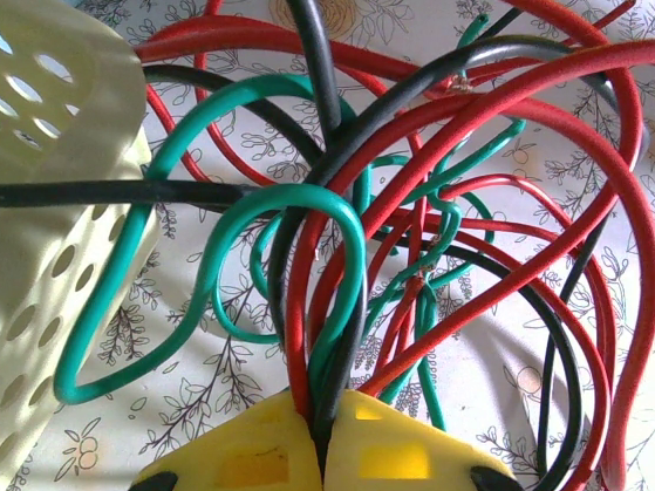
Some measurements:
What's the range from the camera to point (176,298)?

0.15m.

which is deeper point (602,373) or point (272,55)

Point (272,55).

How far is point (414,13) from me, looking through this camera?

0.21m.

Point (393,427) is how far from the camera?

0.08m.

What's the distance from my viewpoint to point (309,48)?

0.06m.

Let me check the distance from point (514,45) to point (176,298).

0.12m.

